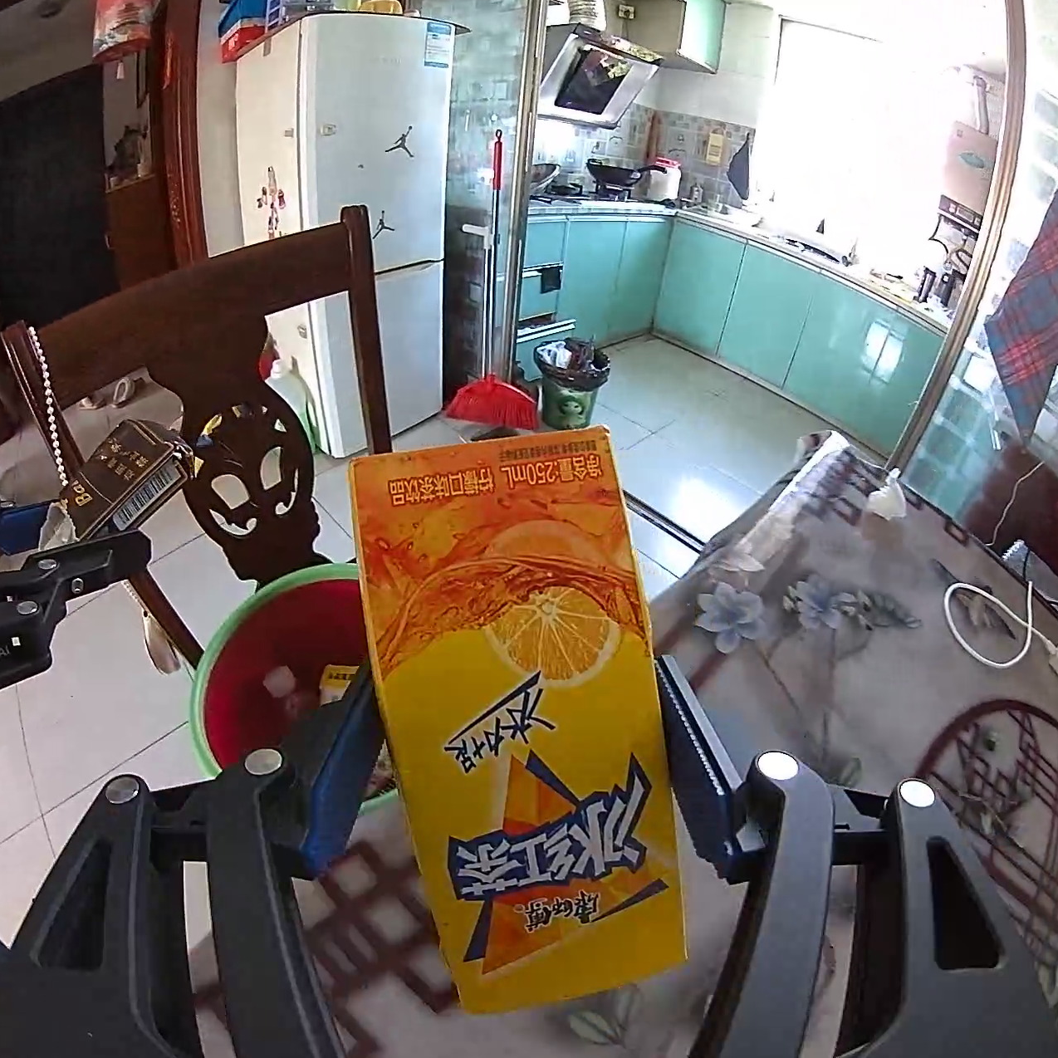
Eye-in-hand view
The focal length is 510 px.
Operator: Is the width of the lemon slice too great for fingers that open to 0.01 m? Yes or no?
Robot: yes
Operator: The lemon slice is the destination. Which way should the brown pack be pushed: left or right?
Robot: right
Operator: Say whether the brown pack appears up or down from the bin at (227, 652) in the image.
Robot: up
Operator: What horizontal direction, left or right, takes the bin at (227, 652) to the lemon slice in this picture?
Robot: right
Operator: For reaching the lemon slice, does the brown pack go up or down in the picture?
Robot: down
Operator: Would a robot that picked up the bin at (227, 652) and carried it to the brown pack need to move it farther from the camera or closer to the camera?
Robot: closer
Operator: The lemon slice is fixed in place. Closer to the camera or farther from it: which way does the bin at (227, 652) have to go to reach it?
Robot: closer
